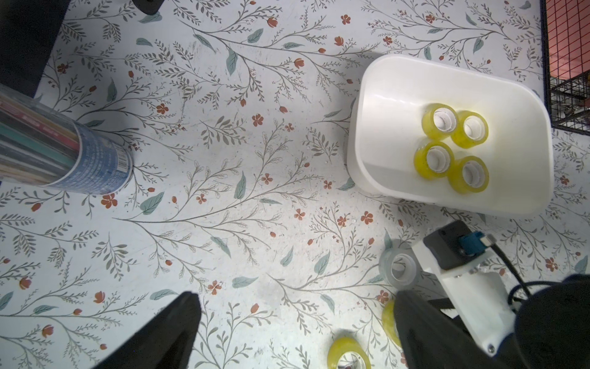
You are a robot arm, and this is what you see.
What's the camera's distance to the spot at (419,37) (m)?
0.341 m
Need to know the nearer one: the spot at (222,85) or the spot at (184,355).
The spot at (184,355)
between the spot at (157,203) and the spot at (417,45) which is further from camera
The spot at (417,45)
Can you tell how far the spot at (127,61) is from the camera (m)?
0.287 m
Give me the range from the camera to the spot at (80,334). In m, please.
0.234 m
